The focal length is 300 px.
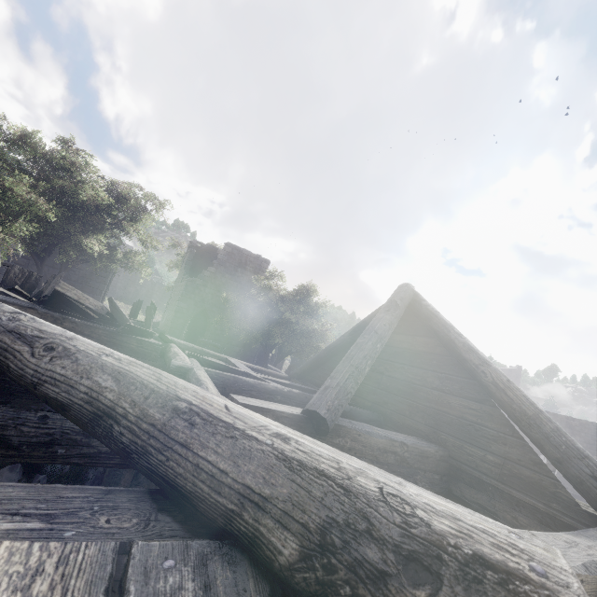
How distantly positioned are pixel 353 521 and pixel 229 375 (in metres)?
4.68

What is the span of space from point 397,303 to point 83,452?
18.8 ft

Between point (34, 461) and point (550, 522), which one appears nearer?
point (34, 461)

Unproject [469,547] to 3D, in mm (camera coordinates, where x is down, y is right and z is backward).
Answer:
(648, 446, -778)

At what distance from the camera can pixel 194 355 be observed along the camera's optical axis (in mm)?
7129

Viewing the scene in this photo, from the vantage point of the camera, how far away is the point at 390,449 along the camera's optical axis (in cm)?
464

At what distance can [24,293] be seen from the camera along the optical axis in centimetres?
658

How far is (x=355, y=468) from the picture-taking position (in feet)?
3.40

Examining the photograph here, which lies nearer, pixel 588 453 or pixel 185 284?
pixel 588 453

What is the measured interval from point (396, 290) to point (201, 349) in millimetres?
6060

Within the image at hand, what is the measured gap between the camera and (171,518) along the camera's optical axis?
108 cm

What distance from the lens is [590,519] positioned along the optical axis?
142 inches

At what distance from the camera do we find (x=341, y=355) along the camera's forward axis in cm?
900

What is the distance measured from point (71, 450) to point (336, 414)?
288cm

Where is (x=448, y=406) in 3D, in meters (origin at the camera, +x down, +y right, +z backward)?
(2.03, 2.83, -5.63)

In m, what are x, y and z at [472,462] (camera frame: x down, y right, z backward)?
(2.70, 2.87, -4.93)

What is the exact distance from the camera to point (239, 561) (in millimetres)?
969

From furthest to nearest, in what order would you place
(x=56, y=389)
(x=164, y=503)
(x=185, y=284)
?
(x=185, y=284), (x=56, y=389), (x=164, y=503)

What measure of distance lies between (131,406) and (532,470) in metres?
5.37

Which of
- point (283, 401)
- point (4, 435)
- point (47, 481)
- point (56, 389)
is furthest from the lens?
point (47, 481)

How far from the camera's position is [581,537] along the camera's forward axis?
2.87 metres

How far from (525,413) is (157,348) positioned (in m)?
7.02

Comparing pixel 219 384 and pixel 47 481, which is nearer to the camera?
pixel 219 384
